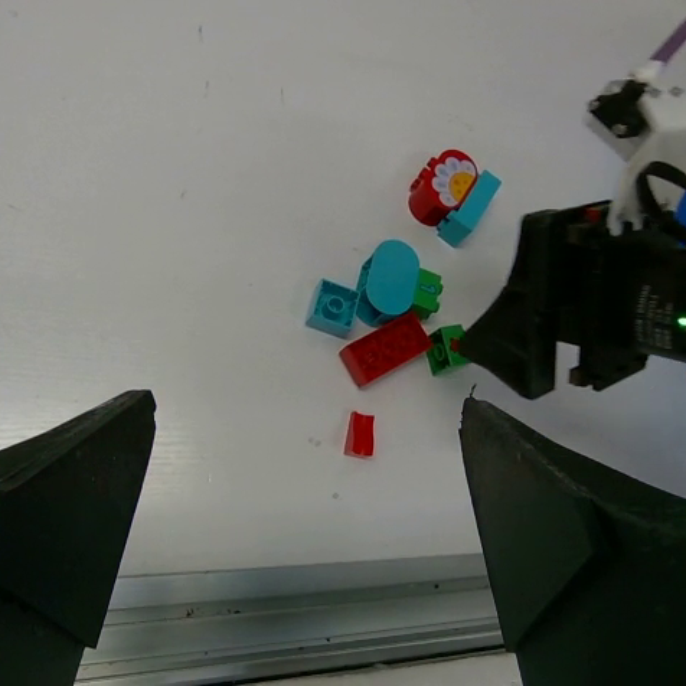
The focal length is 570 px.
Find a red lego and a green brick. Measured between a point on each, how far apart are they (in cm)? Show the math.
Red lego: at (373, 355), depth ≈ 41.7 cm
Green brick: at (444, 358), depth ≈ 43.2 cm
Difference in the image plane ≈ 5.5 cm
Depth difference = 43.2 - 41.7 = 1.5 cm
Straight-line distance = √(difference in the image plane² + depth difference²) = √(5.5² + 1.5²) = 5.7 cm
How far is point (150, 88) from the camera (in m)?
0.45
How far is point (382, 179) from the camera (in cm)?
48.8
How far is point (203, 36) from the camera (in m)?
0.48
